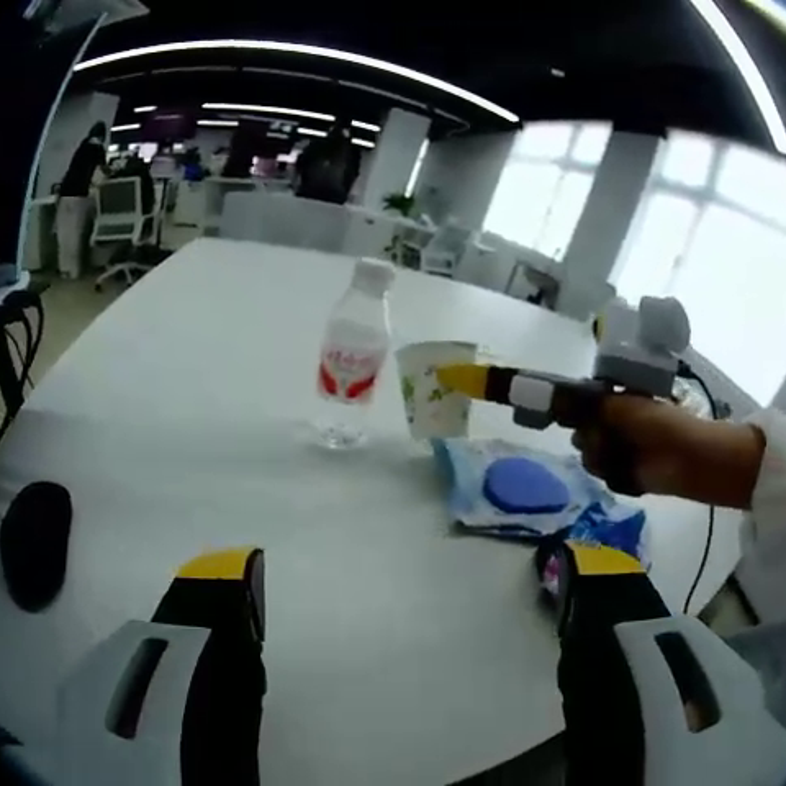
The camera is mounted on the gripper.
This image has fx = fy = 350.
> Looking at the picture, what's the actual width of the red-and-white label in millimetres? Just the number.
46
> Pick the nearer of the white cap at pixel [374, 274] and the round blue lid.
white cap
